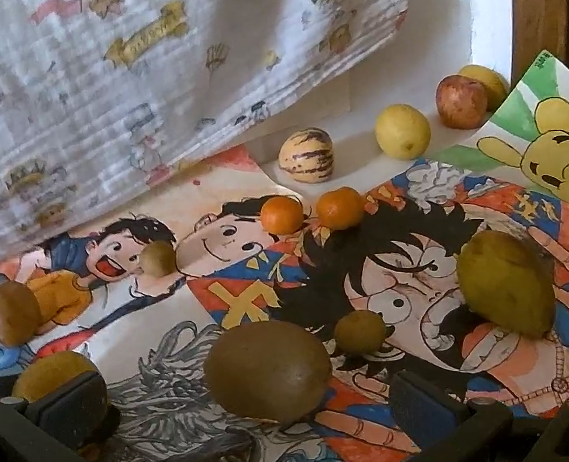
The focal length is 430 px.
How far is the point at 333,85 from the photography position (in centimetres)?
45.1

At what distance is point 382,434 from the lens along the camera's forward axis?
203 mm

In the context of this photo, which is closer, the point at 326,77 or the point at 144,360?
the point at 144,360

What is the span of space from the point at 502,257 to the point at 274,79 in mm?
259

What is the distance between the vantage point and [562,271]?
270 millimetres

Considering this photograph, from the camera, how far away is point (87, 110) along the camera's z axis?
30.9 cm

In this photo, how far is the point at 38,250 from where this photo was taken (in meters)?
0.354

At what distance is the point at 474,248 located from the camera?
245 mm

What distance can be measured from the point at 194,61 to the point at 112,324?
0.216 meters

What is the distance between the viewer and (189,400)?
230 mm

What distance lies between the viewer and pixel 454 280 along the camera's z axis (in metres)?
0.290

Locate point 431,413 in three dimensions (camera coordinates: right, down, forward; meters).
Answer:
(0.038, 0.045, 0.099)

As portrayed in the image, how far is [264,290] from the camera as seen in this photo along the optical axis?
0.300 m

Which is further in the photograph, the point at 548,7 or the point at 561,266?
the point at 548,7

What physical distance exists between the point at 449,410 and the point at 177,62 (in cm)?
32.1

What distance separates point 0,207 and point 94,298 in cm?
11.0

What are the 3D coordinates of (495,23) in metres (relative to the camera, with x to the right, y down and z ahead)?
(0.284, -0.281, 0.488)

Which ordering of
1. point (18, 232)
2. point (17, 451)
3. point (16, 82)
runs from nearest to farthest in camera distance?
point (17, 451)
point (16, 82)
point (18, 232)

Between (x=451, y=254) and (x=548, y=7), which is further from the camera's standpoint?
(x=548, y=7)

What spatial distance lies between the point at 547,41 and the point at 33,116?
1.819 feet

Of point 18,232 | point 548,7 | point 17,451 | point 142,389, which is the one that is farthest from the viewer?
point 548,7

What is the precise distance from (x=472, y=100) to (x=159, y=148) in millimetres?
343

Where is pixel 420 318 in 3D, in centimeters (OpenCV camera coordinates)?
(8.8, 5.4, 26.6)
